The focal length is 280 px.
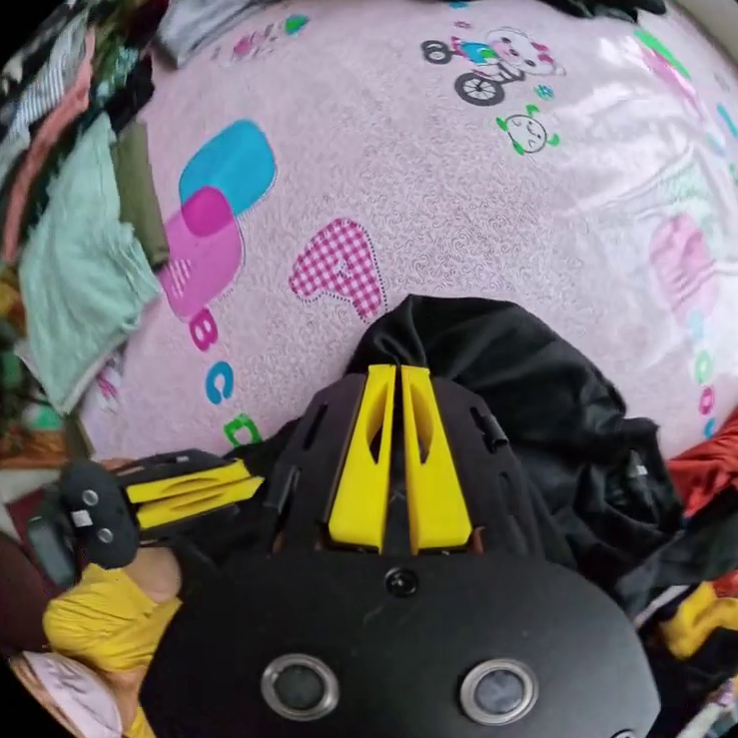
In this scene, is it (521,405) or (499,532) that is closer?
(499,532)

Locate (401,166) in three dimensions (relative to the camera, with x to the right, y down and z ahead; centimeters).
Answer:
(2.9, -19.5, 22.9)

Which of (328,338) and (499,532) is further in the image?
(328,338)

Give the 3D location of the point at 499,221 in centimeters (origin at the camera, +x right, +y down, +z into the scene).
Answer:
(11.8, -13.6, 22.0)

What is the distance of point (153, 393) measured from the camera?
12.67 inches

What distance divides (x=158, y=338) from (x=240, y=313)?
0.465ft

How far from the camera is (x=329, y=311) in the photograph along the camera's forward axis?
0.260 meters

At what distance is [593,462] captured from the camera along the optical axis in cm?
21.2

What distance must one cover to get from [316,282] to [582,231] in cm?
26.9

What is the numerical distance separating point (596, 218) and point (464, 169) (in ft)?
0.473

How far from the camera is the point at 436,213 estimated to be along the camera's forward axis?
23.1cm

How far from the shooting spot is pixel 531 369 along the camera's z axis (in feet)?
0.585

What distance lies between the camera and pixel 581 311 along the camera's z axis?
0.217 metres

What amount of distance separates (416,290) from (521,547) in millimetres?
219

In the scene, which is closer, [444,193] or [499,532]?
[499,532]

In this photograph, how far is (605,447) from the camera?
7.60 inches

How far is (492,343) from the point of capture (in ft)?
0.601

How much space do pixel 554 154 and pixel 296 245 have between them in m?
0.285

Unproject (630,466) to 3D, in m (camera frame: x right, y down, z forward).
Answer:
(0.270, 0.105, 0.203)

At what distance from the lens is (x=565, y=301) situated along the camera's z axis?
0.719 feet

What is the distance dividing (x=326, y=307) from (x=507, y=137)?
0.843ft
